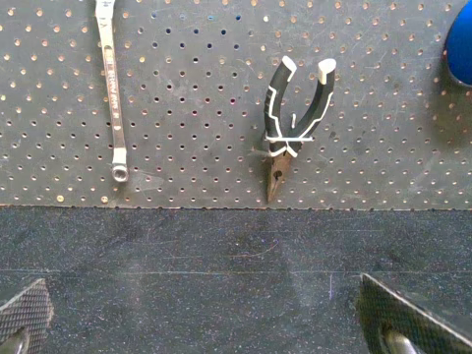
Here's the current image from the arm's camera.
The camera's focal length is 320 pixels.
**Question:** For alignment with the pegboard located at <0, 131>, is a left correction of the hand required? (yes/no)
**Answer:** Yes.

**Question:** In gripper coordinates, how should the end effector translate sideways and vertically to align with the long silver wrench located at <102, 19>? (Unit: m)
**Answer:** Shift 0.095 m left and 0.075 m up.

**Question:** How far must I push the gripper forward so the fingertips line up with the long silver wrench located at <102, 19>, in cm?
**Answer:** I'd say 22.7 cm.

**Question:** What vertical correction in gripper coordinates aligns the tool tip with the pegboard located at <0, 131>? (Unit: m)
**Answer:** It's 0.032 m down in the gripper's frame.

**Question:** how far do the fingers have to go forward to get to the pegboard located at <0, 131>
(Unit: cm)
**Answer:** 23.8 cm along the approach axis.

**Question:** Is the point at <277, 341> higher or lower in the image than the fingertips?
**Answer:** The point at <277, 341> is lower in the image.

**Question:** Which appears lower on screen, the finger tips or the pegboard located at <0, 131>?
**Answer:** The finger tips are lower in the 2D image.

